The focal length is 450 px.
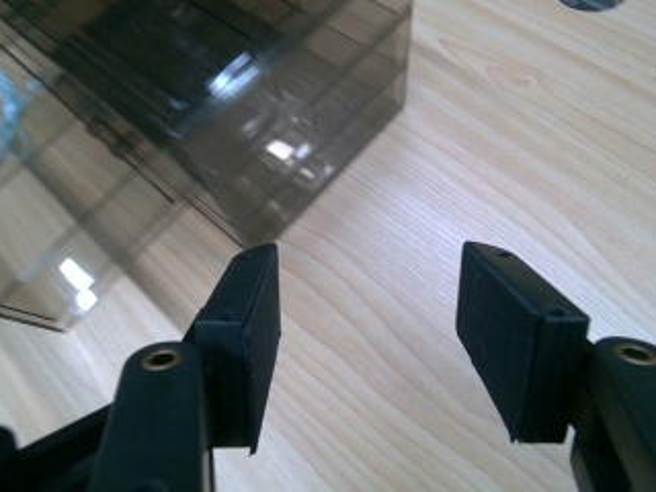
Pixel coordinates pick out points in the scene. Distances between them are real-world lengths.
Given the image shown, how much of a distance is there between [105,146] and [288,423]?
8.21 inches

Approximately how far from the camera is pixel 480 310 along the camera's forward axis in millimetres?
91

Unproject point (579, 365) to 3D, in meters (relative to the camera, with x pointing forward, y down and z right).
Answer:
(0.071, 0.019, 0.041)

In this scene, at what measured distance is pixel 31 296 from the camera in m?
0.15

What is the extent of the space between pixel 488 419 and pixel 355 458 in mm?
63

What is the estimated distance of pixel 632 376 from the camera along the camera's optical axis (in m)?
0.06

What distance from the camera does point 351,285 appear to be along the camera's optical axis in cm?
23.5

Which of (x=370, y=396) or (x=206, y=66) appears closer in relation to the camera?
(x=370, y=396)

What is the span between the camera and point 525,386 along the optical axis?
0.242ft

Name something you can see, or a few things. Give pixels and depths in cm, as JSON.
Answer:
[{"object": "box", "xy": [236, 93], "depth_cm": 15.9}]

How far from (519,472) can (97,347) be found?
21.5 centimetres

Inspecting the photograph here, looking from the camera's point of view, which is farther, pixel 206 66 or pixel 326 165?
pixel 206 66

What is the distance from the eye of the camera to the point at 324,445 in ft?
0.67

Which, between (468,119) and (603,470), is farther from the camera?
(468,119)

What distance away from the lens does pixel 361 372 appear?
21.7 centimetres

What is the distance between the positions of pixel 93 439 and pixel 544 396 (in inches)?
2.79

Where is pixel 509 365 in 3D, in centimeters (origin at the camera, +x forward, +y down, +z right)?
(7.9, 2.1, 3.2)

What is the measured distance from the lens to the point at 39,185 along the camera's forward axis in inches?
11.11
